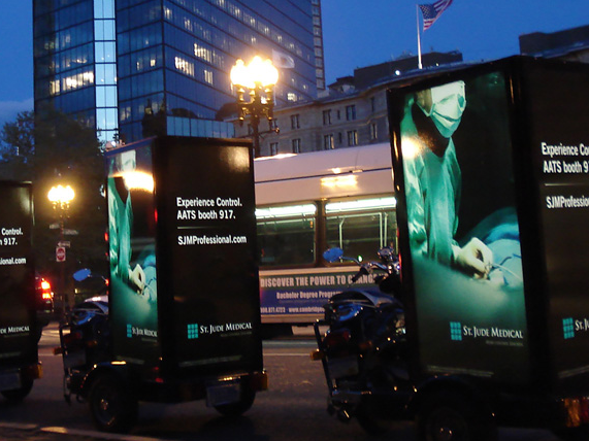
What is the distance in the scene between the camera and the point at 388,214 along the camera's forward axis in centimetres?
1657

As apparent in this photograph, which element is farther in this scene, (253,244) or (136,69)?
(136,69)

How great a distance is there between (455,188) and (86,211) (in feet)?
131

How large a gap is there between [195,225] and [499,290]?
3557 millimetres

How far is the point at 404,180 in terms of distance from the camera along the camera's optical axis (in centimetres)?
681

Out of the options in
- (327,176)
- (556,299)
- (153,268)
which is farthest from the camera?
(327,176)

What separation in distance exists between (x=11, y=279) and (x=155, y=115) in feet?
211

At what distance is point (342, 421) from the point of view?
7670 millimetres

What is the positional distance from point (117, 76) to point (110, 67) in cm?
111

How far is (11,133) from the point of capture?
145 ft

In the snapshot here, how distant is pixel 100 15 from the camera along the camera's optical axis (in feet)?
257

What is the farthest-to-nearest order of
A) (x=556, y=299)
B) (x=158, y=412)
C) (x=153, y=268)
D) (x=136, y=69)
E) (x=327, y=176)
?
(x=136, y=69)
(x=327, y=176)
(x=158, y=412)
(x=153, y=268)
(x=556, y=299)

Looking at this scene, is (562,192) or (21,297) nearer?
(562,192)

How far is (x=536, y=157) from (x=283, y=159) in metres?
12.5

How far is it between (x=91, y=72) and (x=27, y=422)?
73.5m

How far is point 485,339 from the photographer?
618 cm

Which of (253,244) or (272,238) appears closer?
(253,244)

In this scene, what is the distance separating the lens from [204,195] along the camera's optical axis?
28.1 ft

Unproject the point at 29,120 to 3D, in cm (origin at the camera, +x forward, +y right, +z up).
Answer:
(4478, -1483, 563)

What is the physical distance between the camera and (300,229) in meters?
17.7

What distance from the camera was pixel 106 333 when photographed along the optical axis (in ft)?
31.1

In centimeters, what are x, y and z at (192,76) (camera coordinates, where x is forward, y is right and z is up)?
(7953, -1008, 1420)

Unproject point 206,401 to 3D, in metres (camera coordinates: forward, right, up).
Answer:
(8.27, -0.90, -1.86)
